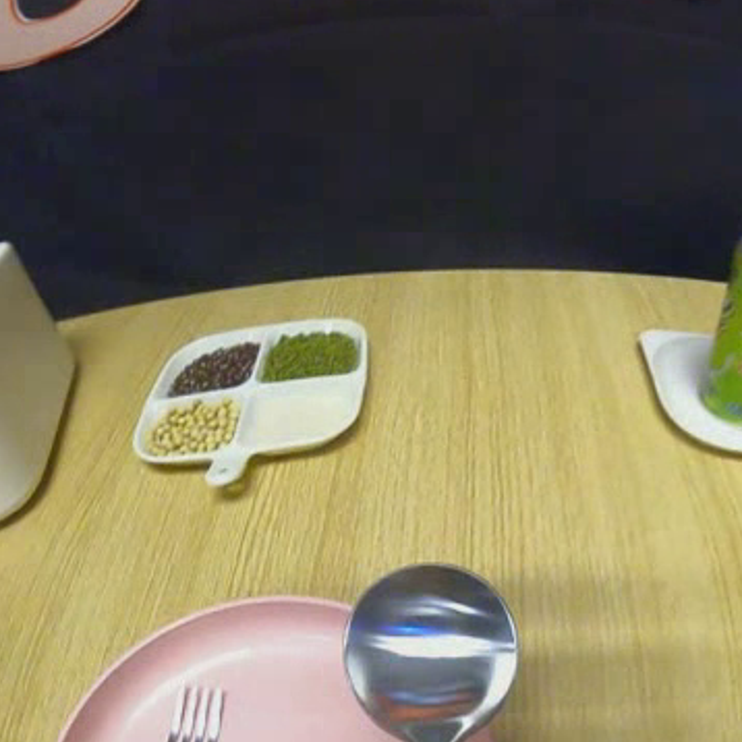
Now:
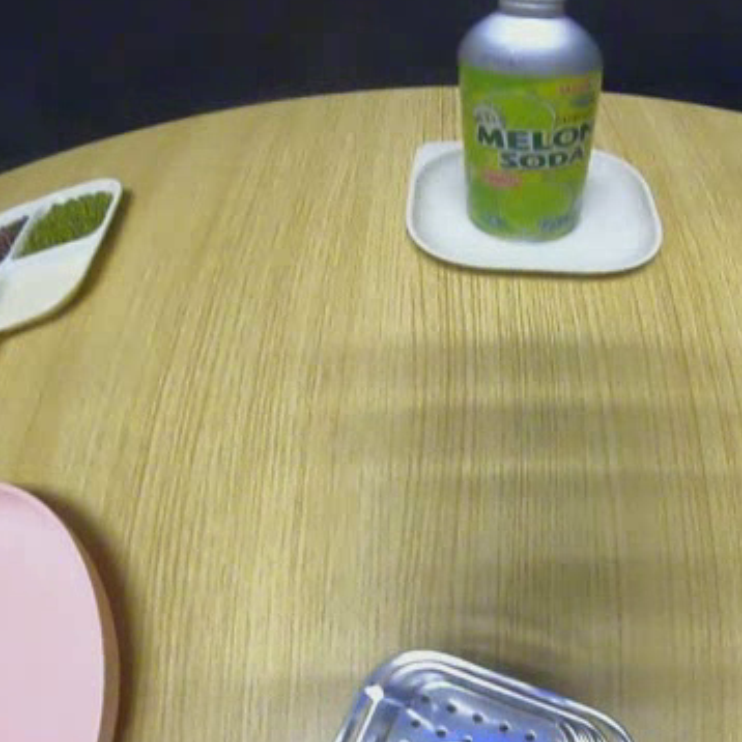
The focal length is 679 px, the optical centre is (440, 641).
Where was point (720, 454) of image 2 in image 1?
out of view
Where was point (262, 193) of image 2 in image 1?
[506, 366]
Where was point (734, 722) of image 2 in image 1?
out of view
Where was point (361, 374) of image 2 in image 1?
[662, 537]
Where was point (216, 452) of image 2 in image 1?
[546, 598]
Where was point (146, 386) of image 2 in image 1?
[452, 532]
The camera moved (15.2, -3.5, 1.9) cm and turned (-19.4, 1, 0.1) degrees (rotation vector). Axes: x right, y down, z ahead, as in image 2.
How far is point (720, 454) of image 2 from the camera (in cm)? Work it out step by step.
In image 1: out of view, so can't triangulate
Estimated depth ≈ 27.5 cm
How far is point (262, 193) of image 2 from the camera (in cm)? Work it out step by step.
In image 1: (506, 366)
Lens distortion: too large to triangulate
Estimated depth ≈ 32.9 cm
